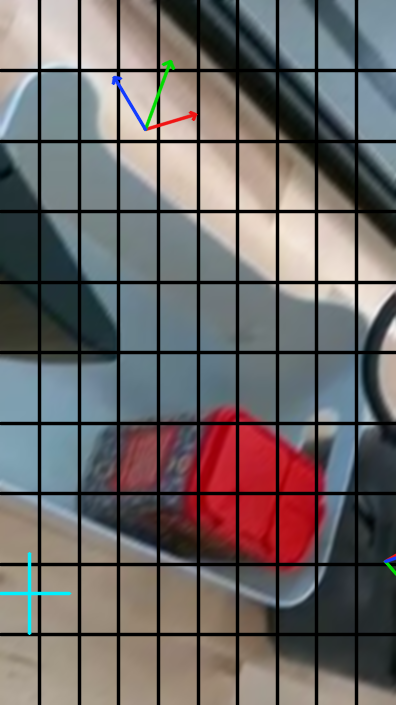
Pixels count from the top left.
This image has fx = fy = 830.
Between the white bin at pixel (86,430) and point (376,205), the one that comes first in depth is the white bin at pixel (86,430).
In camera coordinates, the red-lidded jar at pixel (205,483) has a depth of 30.0 cm.
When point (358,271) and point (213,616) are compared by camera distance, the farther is point (358,271).
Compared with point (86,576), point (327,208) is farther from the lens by 13.5 cm.
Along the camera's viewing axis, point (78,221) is 36.6 cm out.
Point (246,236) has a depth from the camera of 44.8 cm.
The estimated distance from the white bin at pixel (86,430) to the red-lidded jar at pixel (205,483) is 8.5 cm.
